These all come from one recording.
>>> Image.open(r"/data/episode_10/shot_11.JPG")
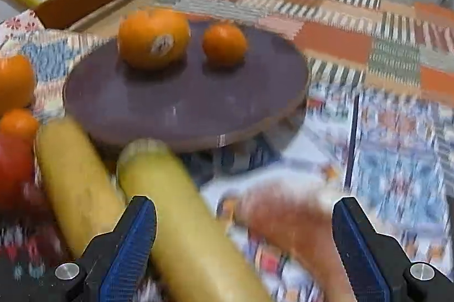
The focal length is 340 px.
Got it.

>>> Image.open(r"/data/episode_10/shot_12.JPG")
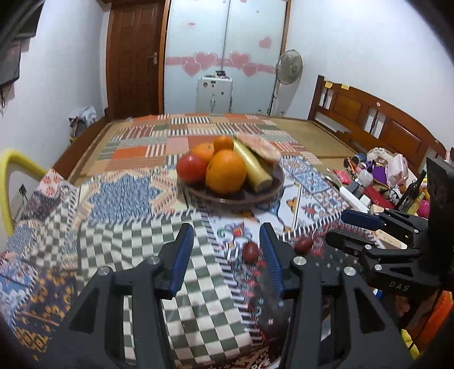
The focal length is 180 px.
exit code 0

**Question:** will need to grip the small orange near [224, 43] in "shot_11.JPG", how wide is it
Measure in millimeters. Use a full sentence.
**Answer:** For the small orange near [224, 43] in "shot_11.JPG", the width is 39 mm.

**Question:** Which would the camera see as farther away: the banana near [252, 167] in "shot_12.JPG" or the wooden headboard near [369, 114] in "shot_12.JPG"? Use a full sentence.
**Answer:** Between the banana near [252, 167] in "shot_12.JPG" and the wooden headboard near [369, 114] in "shot_12.JPG", the object deeper in the scene is the wooden headboard.

